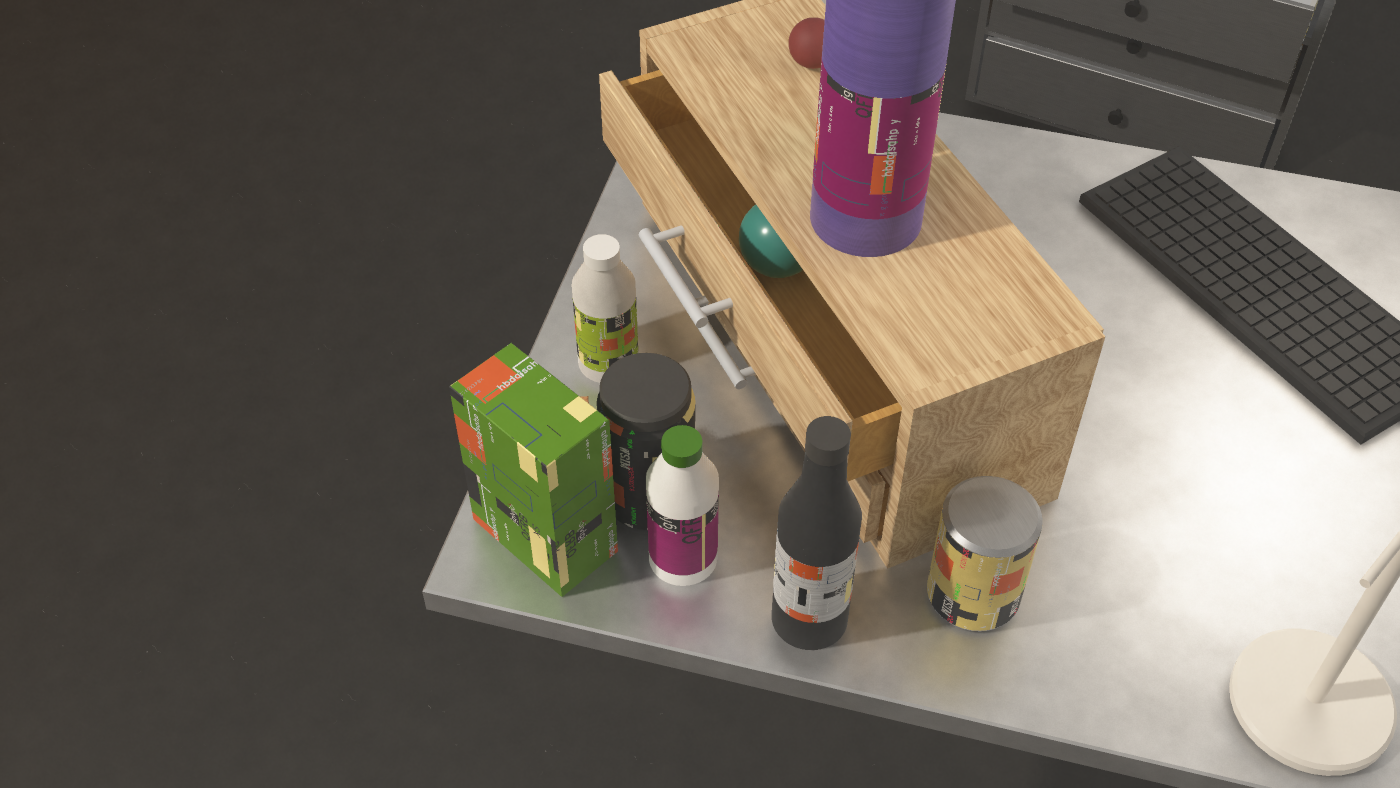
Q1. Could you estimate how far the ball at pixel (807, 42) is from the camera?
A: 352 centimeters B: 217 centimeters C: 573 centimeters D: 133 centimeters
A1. D

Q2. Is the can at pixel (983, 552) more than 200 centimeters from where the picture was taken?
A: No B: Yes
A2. A

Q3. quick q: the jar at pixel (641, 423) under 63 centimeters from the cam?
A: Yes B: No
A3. B

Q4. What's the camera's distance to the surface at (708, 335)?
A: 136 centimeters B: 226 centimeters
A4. A

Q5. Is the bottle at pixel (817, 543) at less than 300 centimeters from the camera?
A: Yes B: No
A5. A

